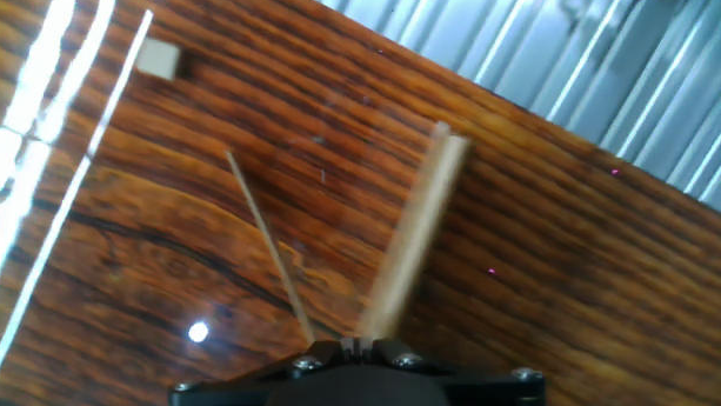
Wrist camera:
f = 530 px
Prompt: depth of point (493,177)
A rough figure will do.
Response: ~20 inches

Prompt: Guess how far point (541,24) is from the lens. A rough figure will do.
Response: ~19 inches

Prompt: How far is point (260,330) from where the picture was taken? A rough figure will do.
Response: ~22 inches

